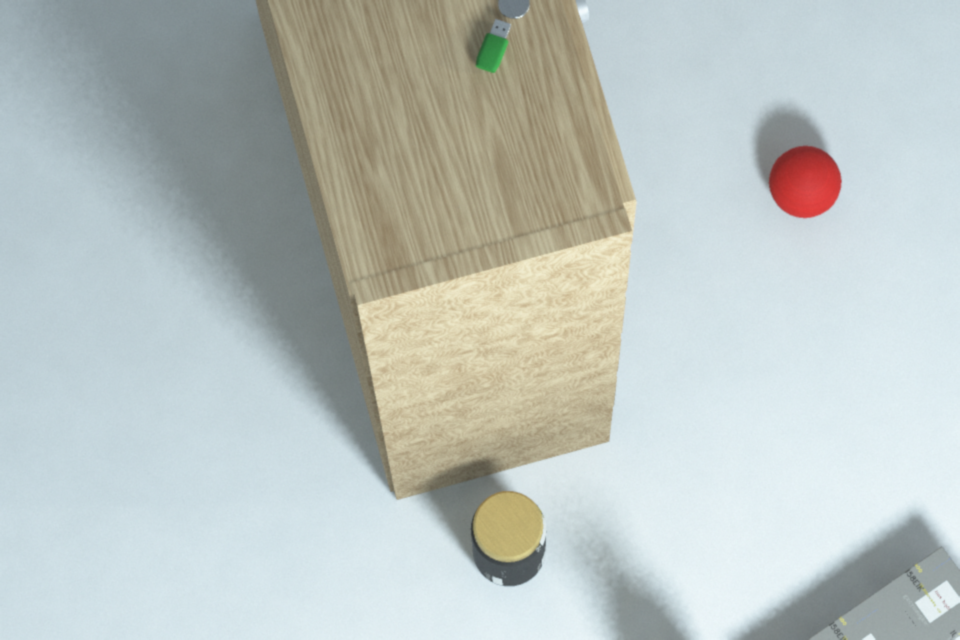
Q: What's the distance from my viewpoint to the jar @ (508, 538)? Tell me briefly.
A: The camera is separated from the jar @ (508, 538) by 2.69 meters.
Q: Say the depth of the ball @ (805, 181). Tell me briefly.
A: The camera is separated from the ball @ (805, 181) by 2.83 meters.
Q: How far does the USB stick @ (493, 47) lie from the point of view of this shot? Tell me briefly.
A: Relative to the camera, the USB stick @ (493, 47) sits at a depth of 2.23 meters.
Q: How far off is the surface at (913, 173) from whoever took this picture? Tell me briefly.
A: The depth of the surface at (913, 173) is 2.90 meters.
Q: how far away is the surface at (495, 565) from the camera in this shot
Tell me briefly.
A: Along the camera's viewing axis, the surface at (495, 565) is 2.71 meters out.
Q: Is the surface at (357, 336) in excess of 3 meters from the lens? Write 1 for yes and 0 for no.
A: 0
